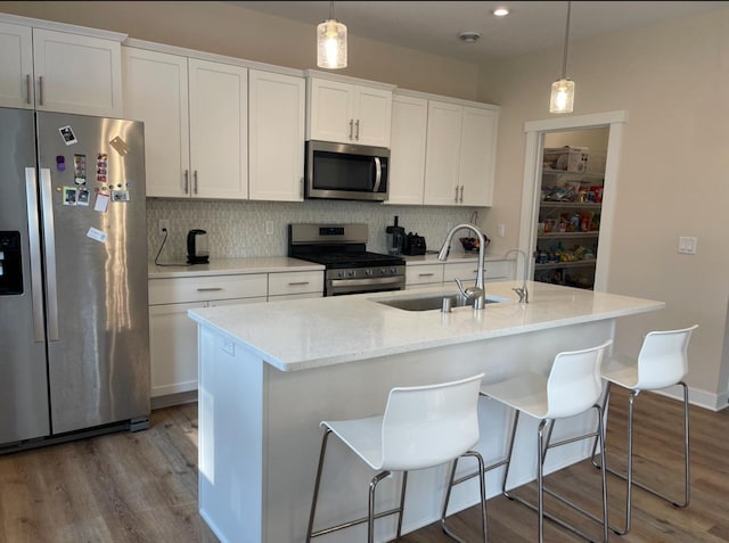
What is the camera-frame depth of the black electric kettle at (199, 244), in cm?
355.4
